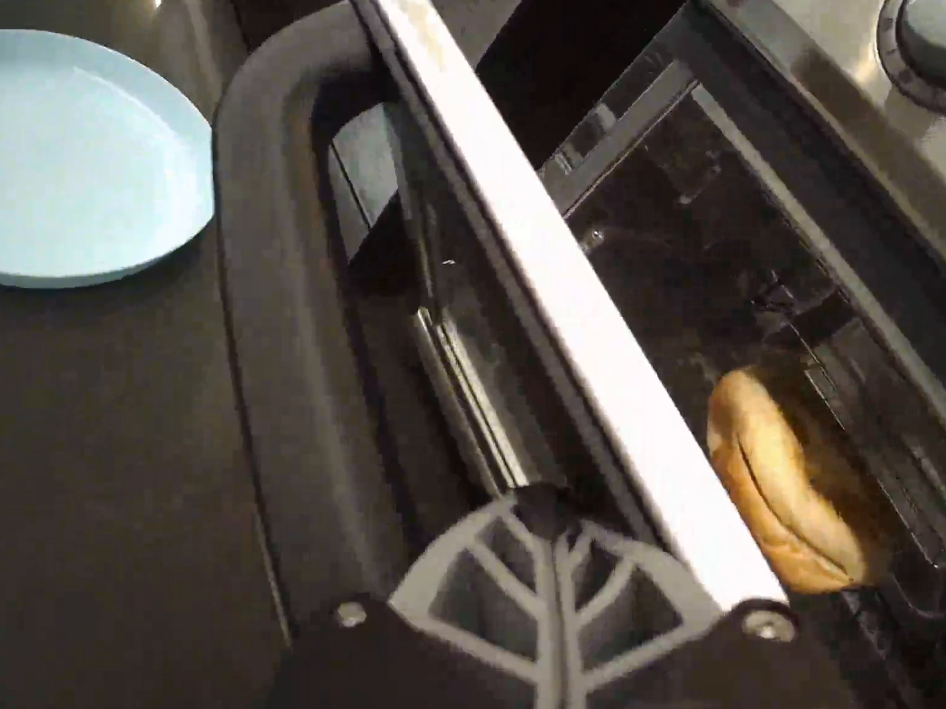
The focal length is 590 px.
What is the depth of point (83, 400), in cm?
22.4
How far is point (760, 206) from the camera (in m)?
0.197
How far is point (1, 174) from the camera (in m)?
0.246
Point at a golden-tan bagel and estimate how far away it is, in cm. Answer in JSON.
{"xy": [790, 491], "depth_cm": 22.2}
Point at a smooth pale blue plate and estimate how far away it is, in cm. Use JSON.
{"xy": [34, 158], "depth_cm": 26.3}
